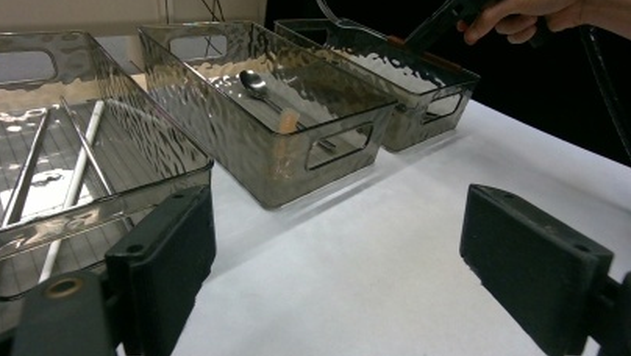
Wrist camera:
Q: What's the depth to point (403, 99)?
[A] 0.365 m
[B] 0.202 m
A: [A]
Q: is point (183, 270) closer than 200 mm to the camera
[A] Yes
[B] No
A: [A]
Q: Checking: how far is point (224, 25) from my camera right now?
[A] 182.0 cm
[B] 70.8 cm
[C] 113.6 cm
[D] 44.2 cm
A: [D]
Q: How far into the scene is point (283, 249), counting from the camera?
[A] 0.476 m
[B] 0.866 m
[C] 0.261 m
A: [C]
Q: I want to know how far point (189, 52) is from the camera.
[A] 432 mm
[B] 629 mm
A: [A]
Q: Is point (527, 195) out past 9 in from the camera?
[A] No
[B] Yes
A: [B]
